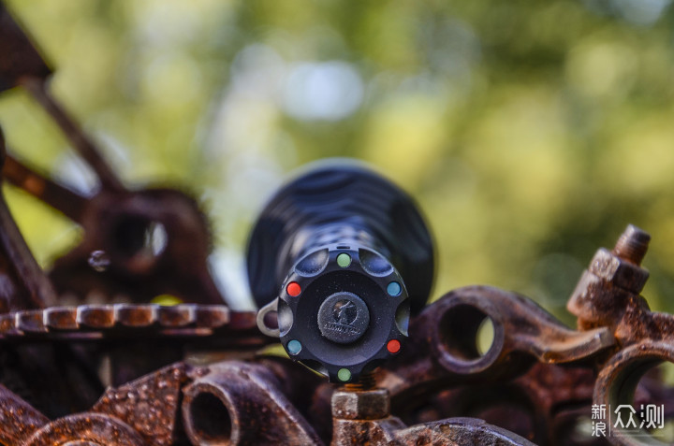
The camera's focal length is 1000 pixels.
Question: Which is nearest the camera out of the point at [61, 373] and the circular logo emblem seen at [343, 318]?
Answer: circular logo emblem seen at [343, 318]

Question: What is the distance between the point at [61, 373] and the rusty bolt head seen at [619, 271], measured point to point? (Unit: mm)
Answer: 166

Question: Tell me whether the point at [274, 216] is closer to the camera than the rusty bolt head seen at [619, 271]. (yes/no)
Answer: no

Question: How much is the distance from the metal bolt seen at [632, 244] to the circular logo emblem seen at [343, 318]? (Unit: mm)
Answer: 81

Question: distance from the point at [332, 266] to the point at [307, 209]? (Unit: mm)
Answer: 80

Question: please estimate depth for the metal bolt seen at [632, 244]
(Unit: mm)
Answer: 262

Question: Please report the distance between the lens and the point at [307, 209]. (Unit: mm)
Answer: 316

